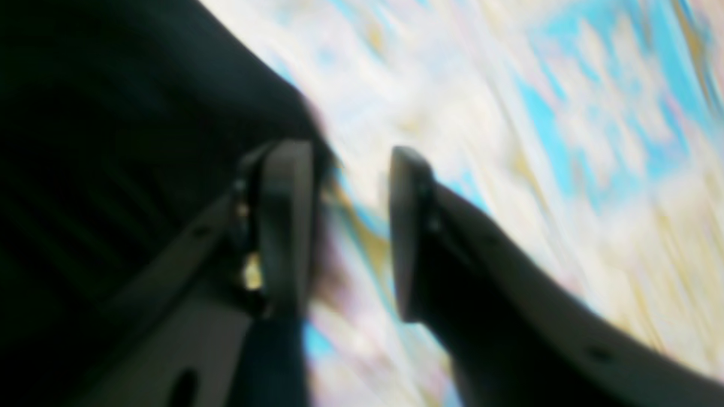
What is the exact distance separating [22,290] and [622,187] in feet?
0.768

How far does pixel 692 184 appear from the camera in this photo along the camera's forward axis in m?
0.194

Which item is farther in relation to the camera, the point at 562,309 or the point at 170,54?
the point at 170,54

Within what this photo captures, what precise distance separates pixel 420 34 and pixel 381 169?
53 millimetres

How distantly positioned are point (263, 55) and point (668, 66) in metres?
0.177

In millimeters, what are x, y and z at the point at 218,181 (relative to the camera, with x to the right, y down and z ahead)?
(-50, -8, 140)

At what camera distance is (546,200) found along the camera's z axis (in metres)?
0.173

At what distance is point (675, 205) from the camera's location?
19.1 centimetres

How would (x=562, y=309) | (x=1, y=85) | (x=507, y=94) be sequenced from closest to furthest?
(x=562, y=309)
(x=1, y=85)
(x=507, y=94)

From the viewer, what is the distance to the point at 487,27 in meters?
0.164

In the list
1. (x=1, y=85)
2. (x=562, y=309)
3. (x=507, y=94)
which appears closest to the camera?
(x=562, y=309)

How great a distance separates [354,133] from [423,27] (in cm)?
4.9

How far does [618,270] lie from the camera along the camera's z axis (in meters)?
0.183

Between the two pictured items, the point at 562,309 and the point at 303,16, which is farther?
the point at 303,16

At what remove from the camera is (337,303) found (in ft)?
0.491

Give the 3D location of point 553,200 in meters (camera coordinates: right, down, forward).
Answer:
(0.079, -0.001, 0.174)

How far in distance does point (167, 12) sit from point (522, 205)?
0.149 meters

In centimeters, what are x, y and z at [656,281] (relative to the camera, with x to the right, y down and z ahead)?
(13.0, 3.5, 18.9)

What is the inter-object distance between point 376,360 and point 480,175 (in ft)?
0.266

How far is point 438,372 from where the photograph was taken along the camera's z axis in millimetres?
160

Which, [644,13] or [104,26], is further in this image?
[644,13]

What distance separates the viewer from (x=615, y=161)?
18.2cm

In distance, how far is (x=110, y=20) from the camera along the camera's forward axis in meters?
0.129
